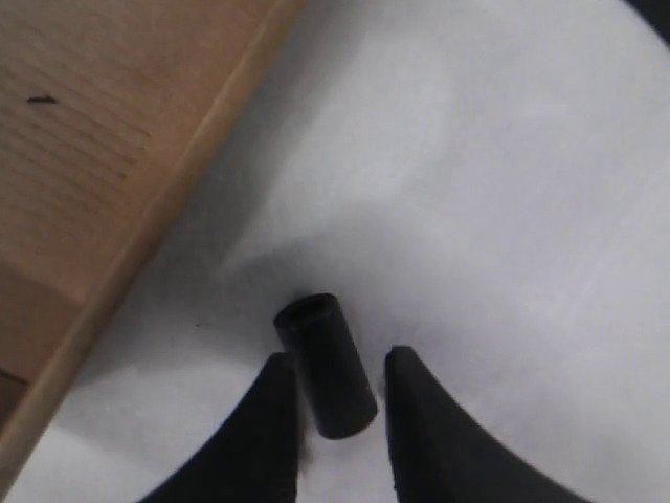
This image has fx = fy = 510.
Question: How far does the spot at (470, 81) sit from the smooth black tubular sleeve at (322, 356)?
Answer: It comes to 67 mm.

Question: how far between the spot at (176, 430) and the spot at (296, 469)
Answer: That's roughly 28 mm.

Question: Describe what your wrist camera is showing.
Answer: A small black tube lies on a whitish surface by the tips of two dark gripper fingers, with a brown cardboard-like object at the left.

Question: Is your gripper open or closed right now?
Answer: Partly open

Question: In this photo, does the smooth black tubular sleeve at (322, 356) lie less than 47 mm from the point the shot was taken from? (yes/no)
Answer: No

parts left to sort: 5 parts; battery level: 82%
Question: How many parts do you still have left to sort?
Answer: I have 5 parts left to sort.

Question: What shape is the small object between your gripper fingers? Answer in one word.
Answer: Cylindrical

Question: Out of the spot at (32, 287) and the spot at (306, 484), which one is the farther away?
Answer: The farther one is the spot at (306, 484).

